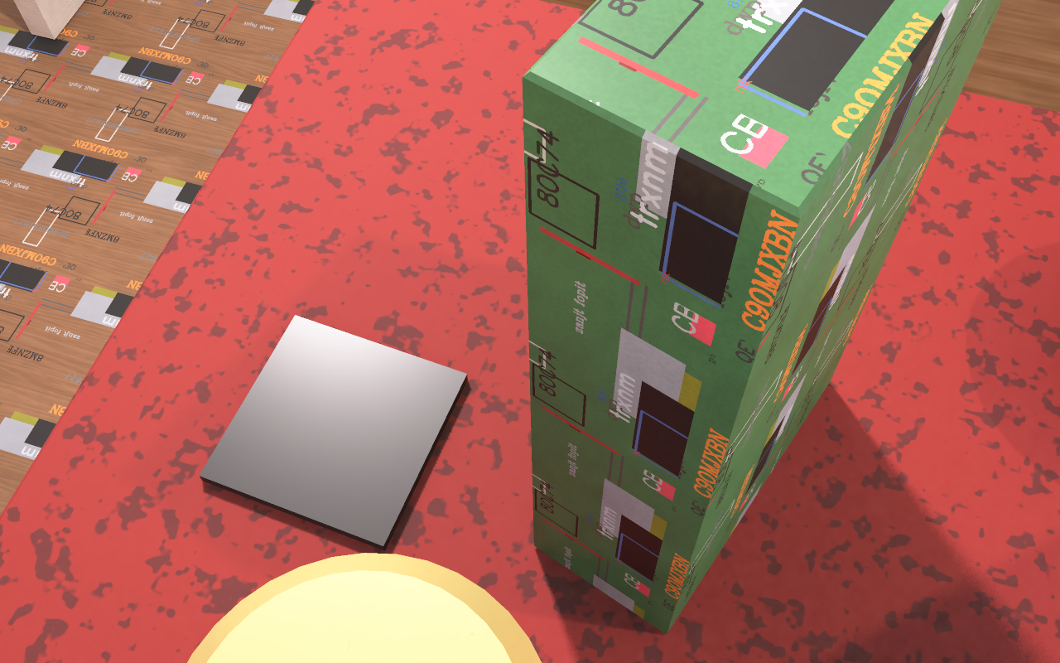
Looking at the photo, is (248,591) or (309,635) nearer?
(309,635)

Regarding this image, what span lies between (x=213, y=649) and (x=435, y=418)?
165 mm

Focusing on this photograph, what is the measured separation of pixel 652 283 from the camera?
16.3cm

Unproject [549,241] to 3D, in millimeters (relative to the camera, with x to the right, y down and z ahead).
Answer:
(3, -14, 173)

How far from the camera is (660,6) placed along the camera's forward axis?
152 mm

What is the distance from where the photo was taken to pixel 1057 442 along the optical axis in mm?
308

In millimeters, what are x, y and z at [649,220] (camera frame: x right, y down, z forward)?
(17, -15, 152)

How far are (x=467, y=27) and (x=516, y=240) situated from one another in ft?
0.319

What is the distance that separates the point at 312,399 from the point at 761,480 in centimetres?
12.7

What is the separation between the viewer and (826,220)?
15.2 centimetres

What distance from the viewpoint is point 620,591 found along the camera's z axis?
27.7cm

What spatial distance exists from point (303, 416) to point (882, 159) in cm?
19.1

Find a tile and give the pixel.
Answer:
(336, 431)

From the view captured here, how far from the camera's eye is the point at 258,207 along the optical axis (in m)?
0.355

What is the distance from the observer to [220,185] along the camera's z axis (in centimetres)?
36.0

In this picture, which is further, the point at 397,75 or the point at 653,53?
the point at 397,75

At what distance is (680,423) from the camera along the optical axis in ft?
0.626
